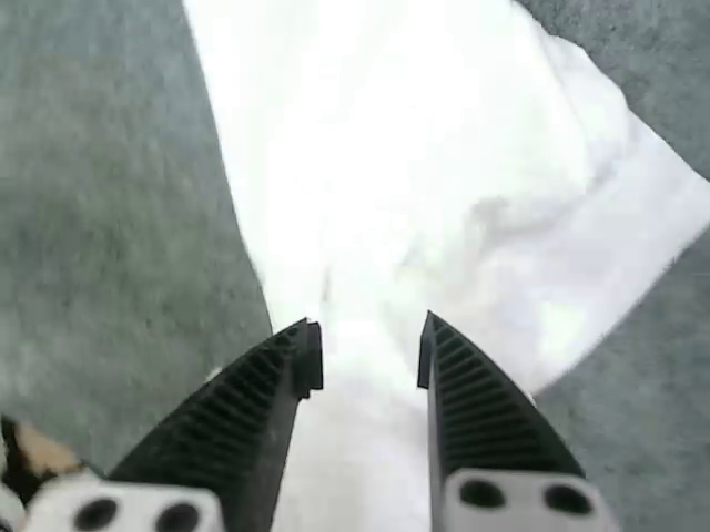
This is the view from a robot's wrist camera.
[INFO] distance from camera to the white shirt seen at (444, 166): 19 centimeters
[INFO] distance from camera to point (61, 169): 20 centimeters
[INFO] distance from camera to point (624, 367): 22 centimeters
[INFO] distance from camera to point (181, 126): 20 centimeters
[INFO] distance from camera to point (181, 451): 9 centimeters
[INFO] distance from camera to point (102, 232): 21 centimeters
